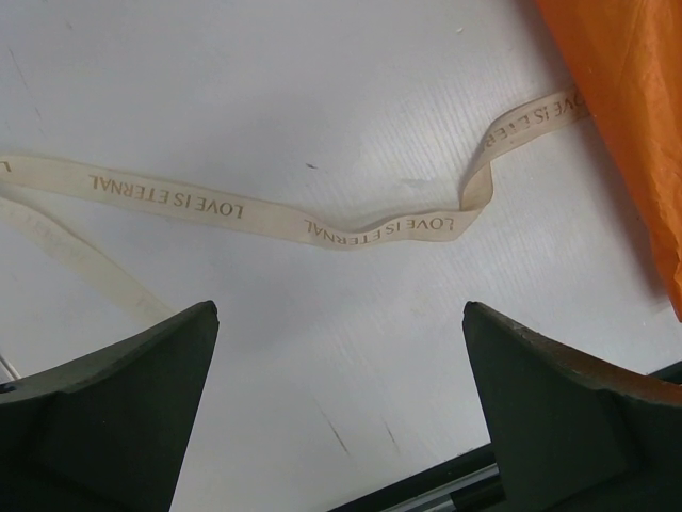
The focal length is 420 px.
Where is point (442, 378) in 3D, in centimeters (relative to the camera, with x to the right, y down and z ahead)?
(8.0, 9.3, 33.6)

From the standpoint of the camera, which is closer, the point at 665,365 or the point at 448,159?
the point at 448,159

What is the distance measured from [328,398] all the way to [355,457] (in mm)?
61

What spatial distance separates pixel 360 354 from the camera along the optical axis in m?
0.33

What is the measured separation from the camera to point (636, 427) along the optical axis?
2.41 inches

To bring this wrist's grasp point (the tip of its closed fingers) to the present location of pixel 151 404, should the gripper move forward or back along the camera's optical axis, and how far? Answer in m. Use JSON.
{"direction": "back", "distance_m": 0.050}

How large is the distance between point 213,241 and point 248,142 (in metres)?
0.08

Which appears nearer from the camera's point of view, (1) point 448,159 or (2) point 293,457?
(1) point 448,159

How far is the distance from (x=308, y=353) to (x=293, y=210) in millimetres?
113

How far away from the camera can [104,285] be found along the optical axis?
1.049ft

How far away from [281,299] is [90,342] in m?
0.16

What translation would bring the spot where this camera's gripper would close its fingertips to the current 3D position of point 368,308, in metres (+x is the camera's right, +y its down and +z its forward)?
(0.021, 0.018, 0.172)

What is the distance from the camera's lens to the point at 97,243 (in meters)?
0.31

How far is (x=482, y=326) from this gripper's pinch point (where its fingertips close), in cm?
4.9

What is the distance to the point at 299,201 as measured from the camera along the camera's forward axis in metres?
0.30

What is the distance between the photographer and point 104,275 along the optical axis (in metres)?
0.32

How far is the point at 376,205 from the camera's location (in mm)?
303

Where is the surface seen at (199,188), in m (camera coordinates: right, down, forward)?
(-0.104, -0.054, 0.301)

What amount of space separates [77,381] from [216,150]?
243 mm

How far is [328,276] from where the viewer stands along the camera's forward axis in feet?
1.04

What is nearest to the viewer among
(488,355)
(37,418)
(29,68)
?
(37,418)

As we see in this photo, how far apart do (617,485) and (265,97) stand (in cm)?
28.2

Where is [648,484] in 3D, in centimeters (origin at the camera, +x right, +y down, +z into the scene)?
(4.6, 3.3, 6.3)

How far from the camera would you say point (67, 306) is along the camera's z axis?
12.75 inches

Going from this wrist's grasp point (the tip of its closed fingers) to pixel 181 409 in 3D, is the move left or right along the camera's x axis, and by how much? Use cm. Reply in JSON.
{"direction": "left", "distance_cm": 4.4}

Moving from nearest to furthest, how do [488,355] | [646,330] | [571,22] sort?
[488,355], [571,22], [646,330]

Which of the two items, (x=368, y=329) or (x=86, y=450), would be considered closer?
(x=86, y=450)
